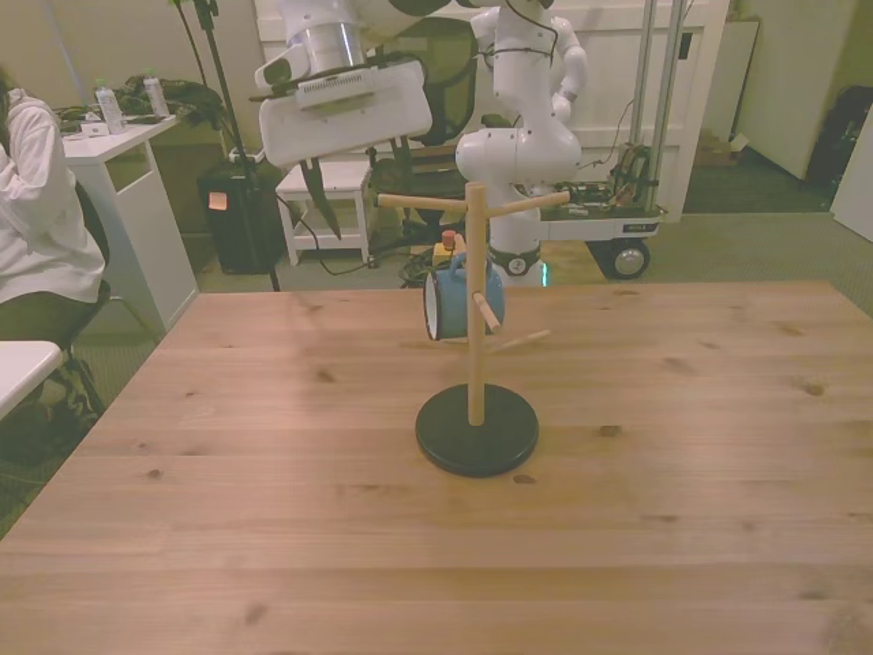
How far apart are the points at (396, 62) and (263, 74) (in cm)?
15.2
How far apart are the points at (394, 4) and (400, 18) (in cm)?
2.2
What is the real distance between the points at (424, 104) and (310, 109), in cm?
13.3
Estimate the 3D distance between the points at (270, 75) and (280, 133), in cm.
6.0
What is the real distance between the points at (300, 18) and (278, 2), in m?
0.035
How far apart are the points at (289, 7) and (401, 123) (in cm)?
16.8
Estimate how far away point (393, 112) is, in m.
0.623
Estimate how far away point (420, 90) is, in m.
0.621
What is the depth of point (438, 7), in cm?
60.7
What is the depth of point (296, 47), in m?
0.589
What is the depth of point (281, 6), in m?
0.588
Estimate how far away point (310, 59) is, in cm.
58.5
